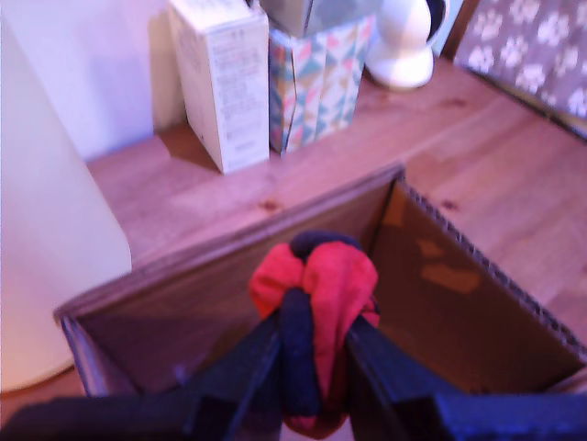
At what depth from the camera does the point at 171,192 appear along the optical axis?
40.2 centimetres

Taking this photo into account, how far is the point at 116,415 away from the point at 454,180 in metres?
0.416

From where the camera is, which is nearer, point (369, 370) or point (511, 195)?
point (369, 370)

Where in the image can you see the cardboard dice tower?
(439, 276)

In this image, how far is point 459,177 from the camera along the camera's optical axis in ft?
1.389

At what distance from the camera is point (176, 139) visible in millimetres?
450

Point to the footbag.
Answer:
(320, 286)

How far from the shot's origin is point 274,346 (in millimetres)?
94

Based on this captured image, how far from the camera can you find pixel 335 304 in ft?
0.317

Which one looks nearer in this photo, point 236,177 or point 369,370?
point 369,370

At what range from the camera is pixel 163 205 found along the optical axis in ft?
1.286

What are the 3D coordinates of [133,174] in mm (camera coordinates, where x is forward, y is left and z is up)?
(415, 163, 50)

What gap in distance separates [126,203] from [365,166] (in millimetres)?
240

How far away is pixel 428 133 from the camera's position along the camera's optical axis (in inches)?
18.39

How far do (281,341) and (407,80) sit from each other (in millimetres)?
479

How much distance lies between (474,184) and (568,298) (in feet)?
0.438

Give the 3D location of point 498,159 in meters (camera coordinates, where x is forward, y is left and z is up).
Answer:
(0.442, -0.215, 0.069)

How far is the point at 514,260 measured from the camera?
1.200 ft
